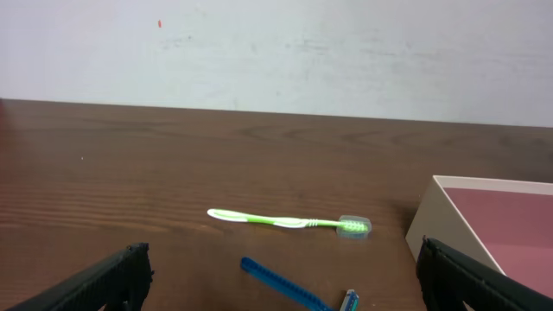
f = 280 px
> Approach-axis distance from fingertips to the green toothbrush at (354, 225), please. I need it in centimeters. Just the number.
17.9
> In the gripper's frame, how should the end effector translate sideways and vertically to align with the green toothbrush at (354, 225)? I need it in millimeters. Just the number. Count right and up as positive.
+86, -136
